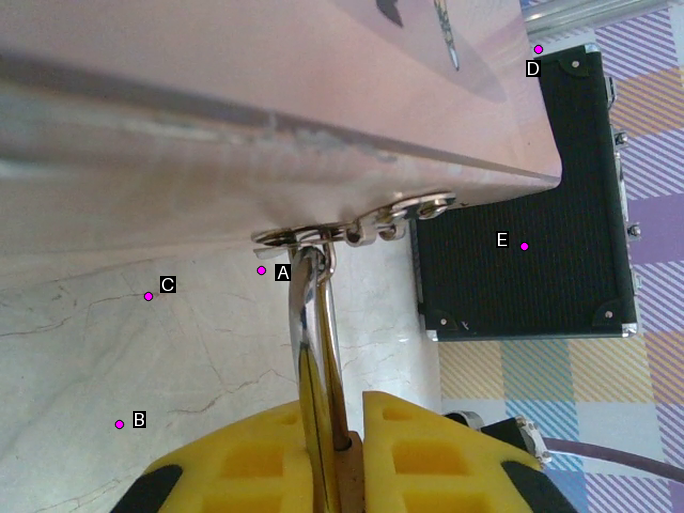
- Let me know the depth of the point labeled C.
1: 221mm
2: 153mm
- 2
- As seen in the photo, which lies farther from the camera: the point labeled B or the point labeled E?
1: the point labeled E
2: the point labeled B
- 1
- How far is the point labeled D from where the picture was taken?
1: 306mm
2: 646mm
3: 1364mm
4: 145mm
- 2
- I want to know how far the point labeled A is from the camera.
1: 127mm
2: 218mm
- 2
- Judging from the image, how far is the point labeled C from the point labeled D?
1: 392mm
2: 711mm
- 2
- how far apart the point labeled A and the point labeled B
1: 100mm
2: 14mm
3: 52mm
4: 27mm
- 1
